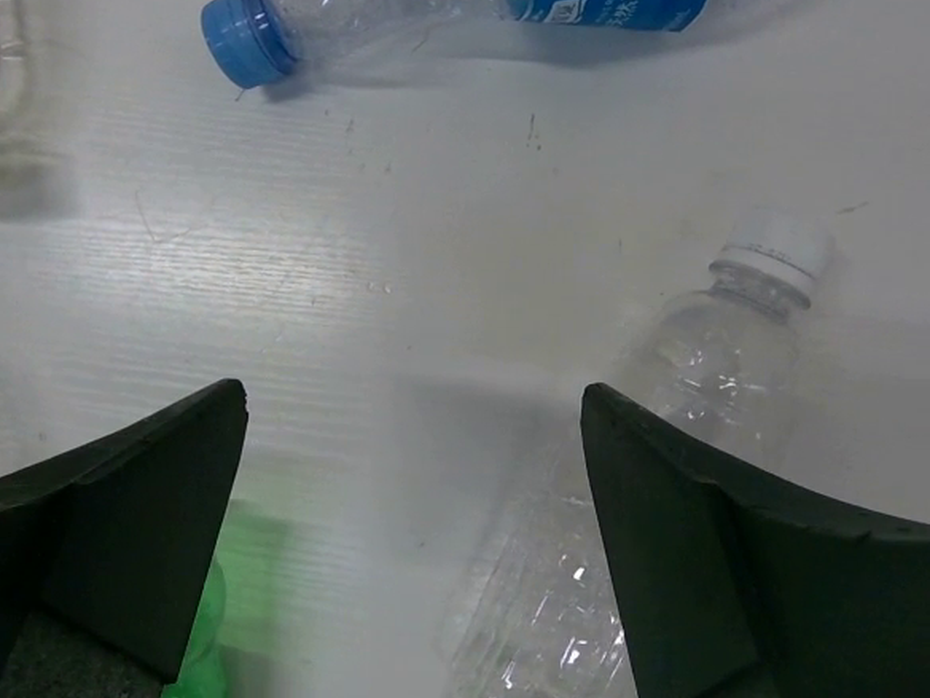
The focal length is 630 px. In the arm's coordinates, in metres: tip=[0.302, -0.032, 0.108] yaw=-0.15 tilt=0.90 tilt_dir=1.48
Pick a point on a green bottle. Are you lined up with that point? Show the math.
Green bottle: at (203, 678)
Spot straight below the gripper: (437, 371)
Gap right in the image ≈ -0.081 m
Gap up in the image ≈ -0.106 m
Image right, in the arm's axes = (cos(yaw), sin(yaw)) = (cos(-0.15), sin(-0.15)) = (0.989, -0.149)
Image up, in the arm's axes = (-sin(yaw), cos(yaw)) = (0.149, 0.989)
Move = gap right · image right + gap up · image up = -0.081 · (0.989, -0.149) + (-0.106) · (0.149, 0.989) = (-0.096, -0.093) m
Target = tip + move = (0.302, -0.032) + (-0.096, -0.093) = (0.206, -0.125) m
Distance to move = √((-0.096)² + (-0.093)²) = 0.134 m
Lined up (within 0.02 m)? 0.134 ≥ 0.02, so no
